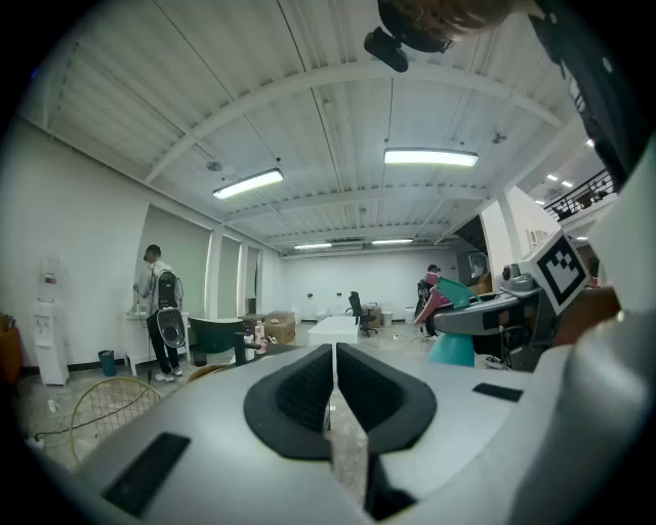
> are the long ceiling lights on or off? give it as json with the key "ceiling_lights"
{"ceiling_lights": "on"}
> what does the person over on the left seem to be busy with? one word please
cleaning
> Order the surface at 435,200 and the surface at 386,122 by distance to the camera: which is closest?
The surface at 386,122
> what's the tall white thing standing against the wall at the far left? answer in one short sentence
it's a water dispenser.
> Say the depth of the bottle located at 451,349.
Approx. 14 centimeters
